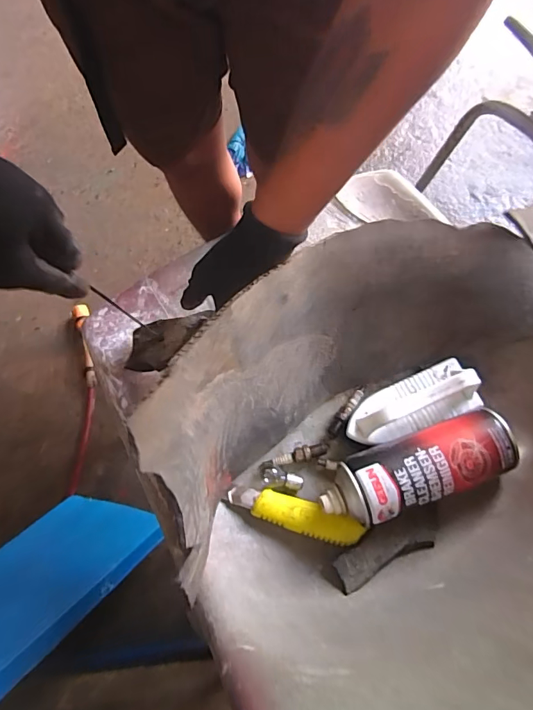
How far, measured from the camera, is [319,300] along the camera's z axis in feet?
1.467

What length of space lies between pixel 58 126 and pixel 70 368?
30.27 inches

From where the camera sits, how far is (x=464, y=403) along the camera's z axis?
47.8cm

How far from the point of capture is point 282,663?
268 mm

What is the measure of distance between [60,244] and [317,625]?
0.349 metres

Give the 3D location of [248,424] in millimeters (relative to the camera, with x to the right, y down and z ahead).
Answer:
(-18, 68, 442)

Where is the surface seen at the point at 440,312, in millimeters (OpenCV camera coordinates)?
(186, -46, 478)

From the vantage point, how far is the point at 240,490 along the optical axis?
472 millimetres

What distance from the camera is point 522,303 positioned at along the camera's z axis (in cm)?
46.8

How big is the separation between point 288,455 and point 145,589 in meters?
0.545

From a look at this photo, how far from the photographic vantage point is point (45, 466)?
2.945 ft

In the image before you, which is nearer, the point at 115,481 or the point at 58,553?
the point at 58,553

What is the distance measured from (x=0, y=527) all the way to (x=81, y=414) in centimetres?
25.6

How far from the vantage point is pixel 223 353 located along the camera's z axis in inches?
14.62

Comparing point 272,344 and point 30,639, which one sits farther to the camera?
point 30,639

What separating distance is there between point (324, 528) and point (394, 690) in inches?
8.21

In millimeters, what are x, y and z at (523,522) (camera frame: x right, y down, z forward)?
(222, 144, 397)

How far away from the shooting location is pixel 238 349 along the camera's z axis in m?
0.385

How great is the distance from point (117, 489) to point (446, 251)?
0.740 meters

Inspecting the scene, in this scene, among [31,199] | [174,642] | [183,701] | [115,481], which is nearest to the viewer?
[31,199]

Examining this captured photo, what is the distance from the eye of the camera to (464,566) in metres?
0.396

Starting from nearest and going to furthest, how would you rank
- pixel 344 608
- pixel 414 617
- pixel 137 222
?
1. pixel 414 617
2. pixel 344 608
3. pixel 137 222

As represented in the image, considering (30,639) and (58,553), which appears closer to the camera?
(30,639)
